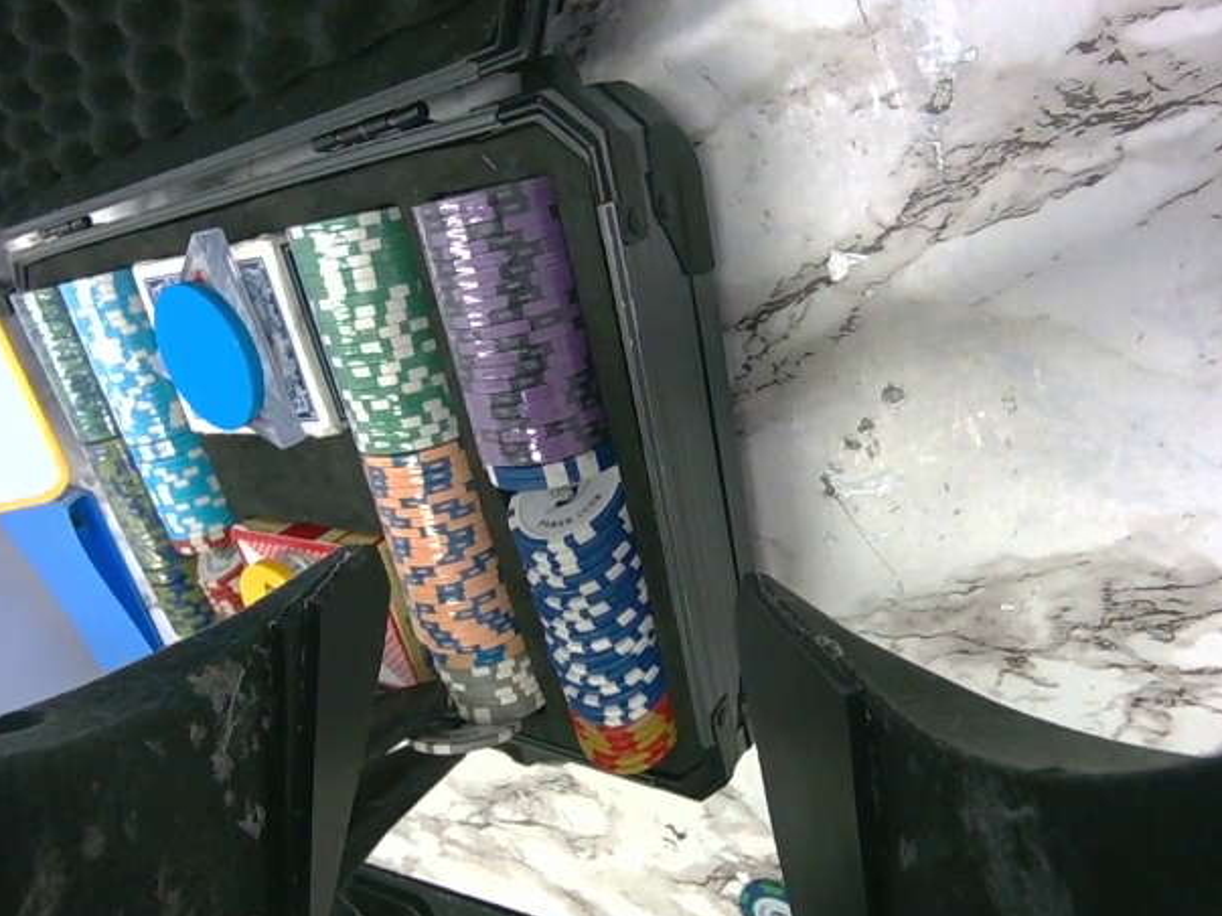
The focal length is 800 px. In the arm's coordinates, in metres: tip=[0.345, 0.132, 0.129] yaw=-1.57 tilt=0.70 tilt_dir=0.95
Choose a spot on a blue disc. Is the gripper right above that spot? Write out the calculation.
Blue disc: at (207, 349)
Going straight down, the gripper lands at: (790, 400)
Error right in the picture: about -0.165 m
Error up in the picture: about 0.010 m
Picture right, in the arm's axes = (cos(yaw), sin(yaw)) = (cos(-1.57), sin(-1.57)) = (0.001, -1.000)
Picture up, in the arm's axes = (-sin(yaw), cos(yaw)) = (1.000, 0.001)
Move = error right * picture right + error up * picture up = -0.165 * (0.001, -1.000) + 0.010 * (1.000, 0.001) = (0.010, 0.165) m
New position = tip + move = (0.345, 0.132) + (0.010, 0.165) = (0.355, 0.297) m
Distance to move = sqrt(0.010^2 + 0.165^2) = 0.165 m
Lined up (within 0.02 m)? 0.165 >= 0.02, so no
